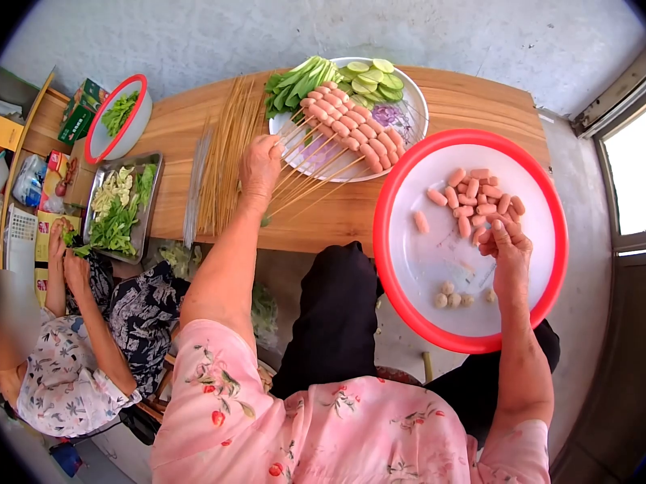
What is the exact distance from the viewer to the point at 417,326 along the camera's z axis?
12.98 inches

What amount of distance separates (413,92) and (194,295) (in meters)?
0.587

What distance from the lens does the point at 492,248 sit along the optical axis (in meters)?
0.326

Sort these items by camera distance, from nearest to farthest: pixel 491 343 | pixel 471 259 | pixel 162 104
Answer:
pixel 491 343
pixel 471 259
pixel 162 104

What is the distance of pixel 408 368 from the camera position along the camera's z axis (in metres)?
0.700

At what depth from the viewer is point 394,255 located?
1.415 ft

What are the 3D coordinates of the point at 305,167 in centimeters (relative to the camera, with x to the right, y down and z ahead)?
(-3.6, -15.4, 49.4)

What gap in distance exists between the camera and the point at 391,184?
35.7cm

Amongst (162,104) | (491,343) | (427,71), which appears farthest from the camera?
(162,104)

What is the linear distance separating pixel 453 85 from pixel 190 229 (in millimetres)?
750

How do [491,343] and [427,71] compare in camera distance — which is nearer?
[491,343]

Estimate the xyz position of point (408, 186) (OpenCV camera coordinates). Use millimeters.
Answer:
(162, -105, 441)

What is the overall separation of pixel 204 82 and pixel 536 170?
3.980 ft

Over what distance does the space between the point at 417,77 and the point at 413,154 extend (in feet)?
1.068

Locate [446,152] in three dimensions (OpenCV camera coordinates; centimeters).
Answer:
(24.8, -18.1, 43.4)

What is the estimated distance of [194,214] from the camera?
22.03 inches

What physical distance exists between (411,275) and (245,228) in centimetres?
30.4

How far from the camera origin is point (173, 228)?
57.8 centimetres

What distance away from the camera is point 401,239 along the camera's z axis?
43.5cm

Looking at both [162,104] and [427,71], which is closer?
[427,71]

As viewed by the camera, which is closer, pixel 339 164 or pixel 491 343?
pixel 491 343

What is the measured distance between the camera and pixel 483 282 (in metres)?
0.419

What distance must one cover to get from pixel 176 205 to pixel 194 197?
0.070 metres
